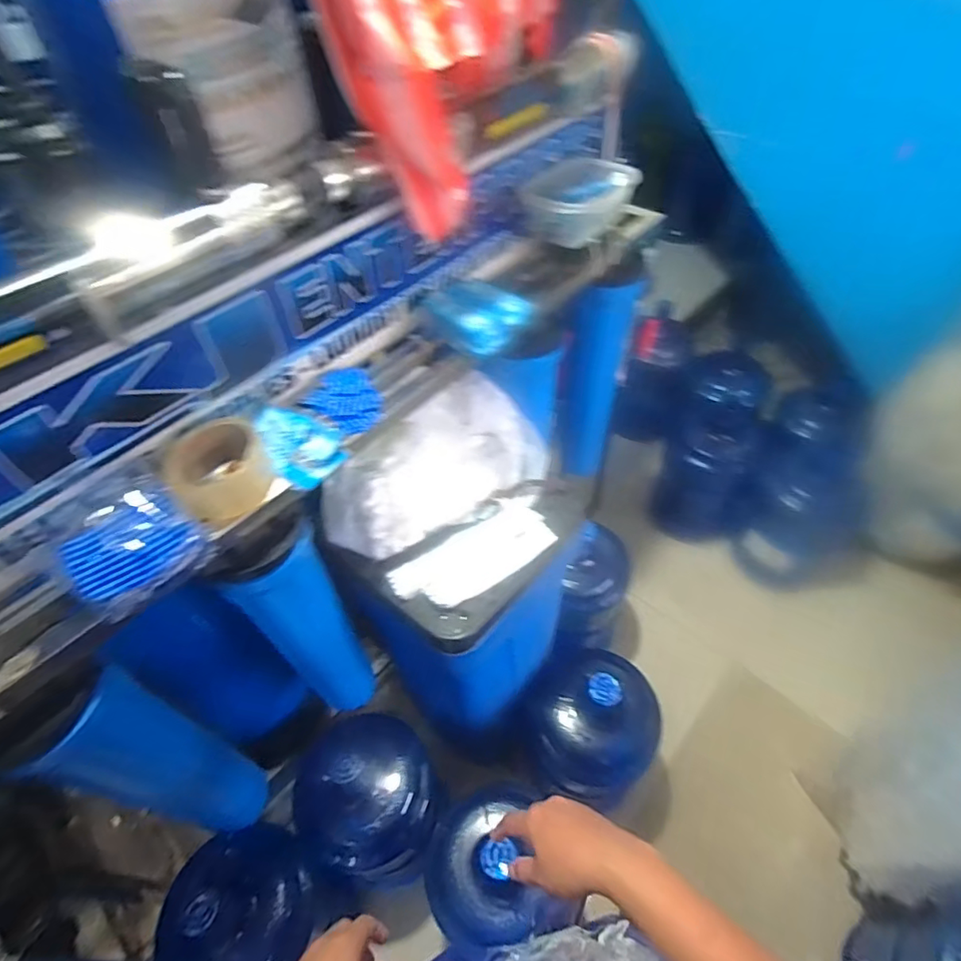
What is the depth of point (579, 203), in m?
0.781
